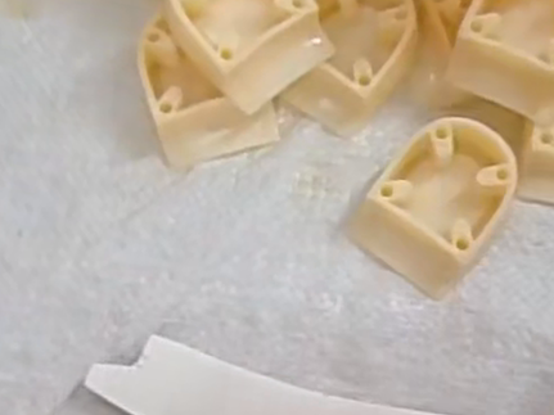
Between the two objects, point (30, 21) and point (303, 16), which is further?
point (30, 21)

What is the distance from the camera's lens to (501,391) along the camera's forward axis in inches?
12.77

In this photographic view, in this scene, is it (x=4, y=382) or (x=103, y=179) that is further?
(x=103, y=179)

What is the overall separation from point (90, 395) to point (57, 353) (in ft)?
0.066

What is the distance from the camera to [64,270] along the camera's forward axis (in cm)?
34.9

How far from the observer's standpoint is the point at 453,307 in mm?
339

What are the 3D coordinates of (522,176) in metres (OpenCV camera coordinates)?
(0.096, -0.012, 0.357)

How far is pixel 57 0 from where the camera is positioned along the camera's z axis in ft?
1.313

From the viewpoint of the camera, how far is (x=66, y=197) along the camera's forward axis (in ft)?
1.193

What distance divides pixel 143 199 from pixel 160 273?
0.103ft

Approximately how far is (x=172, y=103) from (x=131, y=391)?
109 millimetres

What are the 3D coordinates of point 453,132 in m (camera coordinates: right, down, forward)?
(0.066, -0.028, 0.344)

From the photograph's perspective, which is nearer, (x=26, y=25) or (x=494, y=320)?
(x=494, y=320)

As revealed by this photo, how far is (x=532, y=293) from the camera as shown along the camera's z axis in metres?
0.340

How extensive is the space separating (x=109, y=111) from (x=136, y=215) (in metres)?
0.049

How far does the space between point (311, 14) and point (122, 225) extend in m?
0.107

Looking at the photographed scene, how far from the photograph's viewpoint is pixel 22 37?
0.390m

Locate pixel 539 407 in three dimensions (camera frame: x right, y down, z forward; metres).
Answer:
(0.093, 0.071, 0.321)

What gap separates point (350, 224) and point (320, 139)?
0.038m

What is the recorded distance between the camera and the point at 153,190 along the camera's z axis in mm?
362

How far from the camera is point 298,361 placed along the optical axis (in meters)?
0.334
